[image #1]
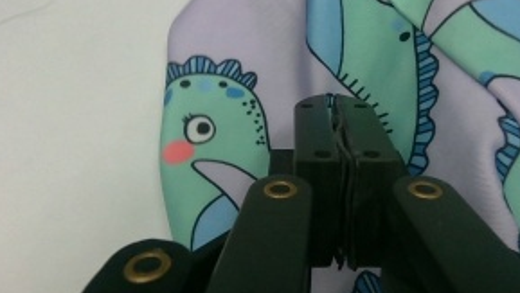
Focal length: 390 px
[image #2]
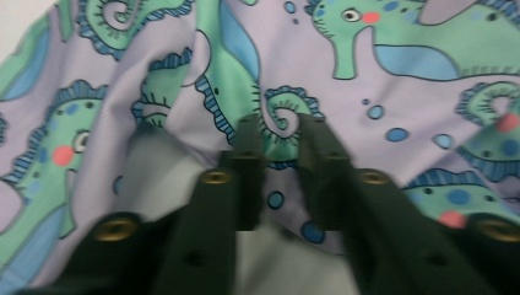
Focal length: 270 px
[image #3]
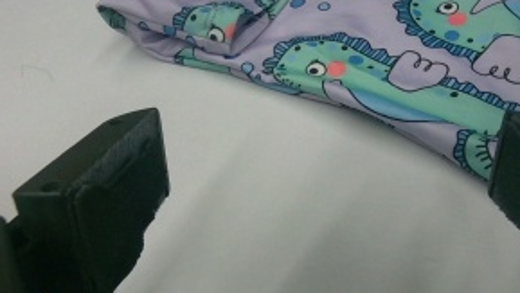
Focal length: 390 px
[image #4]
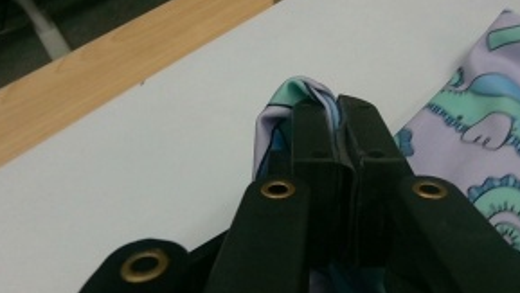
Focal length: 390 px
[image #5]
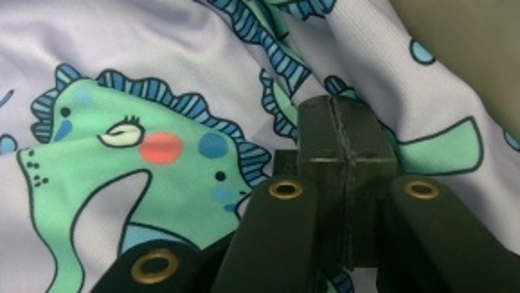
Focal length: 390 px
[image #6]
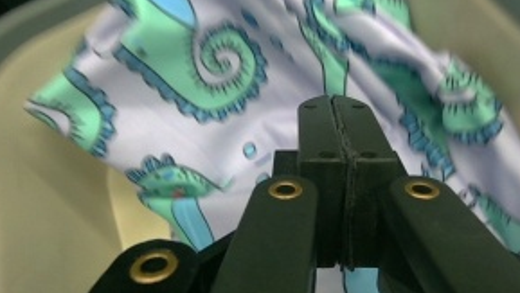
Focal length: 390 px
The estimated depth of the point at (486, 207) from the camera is 13.6cm.
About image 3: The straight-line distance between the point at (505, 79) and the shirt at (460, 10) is 4.6cm.
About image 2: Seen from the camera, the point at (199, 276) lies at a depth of 4.9cm.
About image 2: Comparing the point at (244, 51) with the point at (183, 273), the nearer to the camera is the point at (183, 273).
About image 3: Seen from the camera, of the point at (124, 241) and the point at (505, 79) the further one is the point at (505, 79).
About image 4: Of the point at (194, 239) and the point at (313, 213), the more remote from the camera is the point at (194, 239).
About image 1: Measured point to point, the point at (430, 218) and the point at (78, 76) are 11.9cm apart.
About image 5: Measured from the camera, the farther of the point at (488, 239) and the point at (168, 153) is the point at (168, 153).
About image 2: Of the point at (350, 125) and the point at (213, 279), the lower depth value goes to the point at (213, 279).
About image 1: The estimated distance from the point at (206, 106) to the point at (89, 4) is 7.3cm.
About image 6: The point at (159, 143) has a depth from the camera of 16.9cm.
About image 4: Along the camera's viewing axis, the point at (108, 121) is 24.5cm out.
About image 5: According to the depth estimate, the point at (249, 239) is 6.4cm from the camera.
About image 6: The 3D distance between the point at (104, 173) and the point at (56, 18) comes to 8.7cm.
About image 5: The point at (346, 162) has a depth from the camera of 8.3cm.
